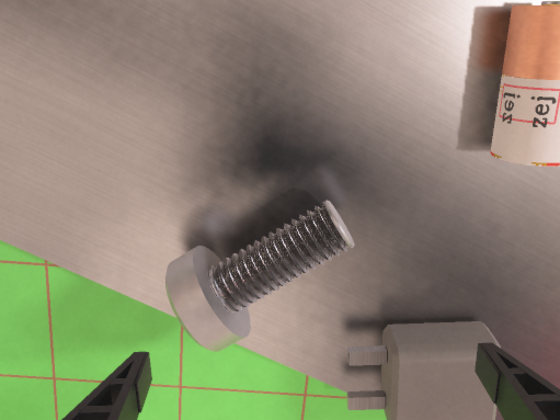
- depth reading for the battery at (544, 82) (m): 0.170
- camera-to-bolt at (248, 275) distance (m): 0.189
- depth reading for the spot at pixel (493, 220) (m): 0.212
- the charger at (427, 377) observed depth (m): 0.208
